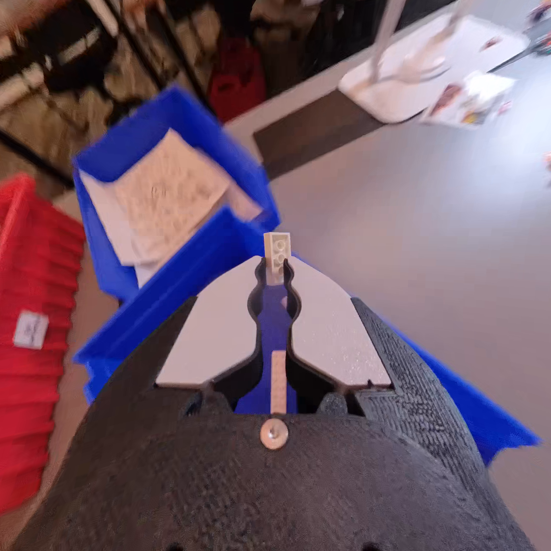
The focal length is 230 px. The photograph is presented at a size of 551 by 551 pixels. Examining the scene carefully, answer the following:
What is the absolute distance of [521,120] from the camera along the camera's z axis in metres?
0.30

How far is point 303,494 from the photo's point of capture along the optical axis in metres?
0.04

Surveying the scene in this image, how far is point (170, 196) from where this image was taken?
1.161 feet

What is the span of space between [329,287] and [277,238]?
0.06m

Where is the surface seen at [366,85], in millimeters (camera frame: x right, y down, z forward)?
(154, -323, 392)

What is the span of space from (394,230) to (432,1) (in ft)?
8.07

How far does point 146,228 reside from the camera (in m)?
0.36

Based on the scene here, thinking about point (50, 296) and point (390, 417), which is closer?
point (390, 417)

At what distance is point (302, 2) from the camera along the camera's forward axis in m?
1.95

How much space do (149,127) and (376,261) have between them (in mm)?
422

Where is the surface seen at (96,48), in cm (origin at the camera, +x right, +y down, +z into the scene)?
(-112.0, -142.2, 144.5)

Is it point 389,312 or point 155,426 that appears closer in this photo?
point 155,426

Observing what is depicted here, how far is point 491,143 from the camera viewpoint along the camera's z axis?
0.30 metres

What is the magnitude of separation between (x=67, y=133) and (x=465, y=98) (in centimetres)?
344.2

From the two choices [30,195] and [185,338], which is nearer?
[185,338]

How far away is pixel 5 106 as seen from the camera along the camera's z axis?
3.17 metres

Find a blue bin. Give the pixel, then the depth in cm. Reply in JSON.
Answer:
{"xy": [190, 286], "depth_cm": 27.1}

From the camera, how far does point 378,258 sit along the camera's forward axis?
0.924 feet
